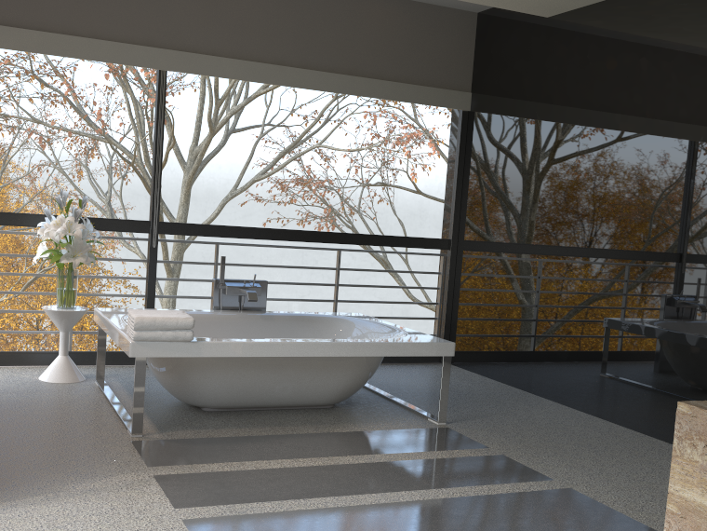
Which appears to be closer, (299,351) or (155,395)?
(299,351)

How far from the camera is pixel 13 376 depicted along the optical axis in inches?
212

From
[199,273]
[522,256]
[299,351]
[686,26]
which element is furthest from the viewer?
[199,273]

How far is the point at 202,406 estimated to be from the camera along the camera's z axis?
485 centimetres

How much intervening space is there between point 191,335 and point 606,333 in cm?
281

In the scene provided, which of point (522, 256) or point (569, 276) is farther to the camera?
point (522, 256)

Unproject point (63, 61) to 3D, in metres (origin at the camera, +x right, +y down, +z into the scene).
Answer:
(-2.66, -1.86, 7.49)

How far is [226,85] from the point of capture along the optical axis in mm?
8075

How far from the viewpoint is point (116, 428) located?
4.37 metres

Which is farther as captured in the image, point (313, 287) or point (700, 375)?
point (313, 287)

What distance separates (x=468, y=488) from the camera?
3.84m

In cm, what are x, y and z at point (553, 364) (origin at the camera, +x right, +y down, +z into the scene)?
(143, 71, 600)

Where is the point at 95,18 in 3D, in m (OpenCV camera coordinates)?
(-1.81, -1.73, 5.75)

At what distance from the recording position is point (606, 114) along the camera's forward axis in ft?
18.5

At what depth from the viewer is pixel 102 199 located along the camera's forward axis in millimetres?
20773

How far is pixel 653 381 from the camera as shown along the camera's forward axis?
5.15 meters

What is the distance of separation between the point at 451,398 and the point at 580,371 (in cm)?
90

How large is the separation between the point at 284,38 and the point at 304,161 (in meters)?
2.04

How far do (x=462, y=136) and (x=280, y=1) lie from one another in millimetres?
1924

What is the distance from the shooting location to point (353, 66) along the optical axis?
6.62 meters

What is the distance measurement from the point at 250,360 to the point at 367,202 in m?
4.21

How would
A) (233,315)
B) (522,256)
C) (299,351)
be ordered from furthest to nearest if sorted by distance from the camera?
1. (522,256)
2. (233,315)
3. (299,351)

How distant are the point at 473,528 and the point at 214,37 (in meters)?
4.20
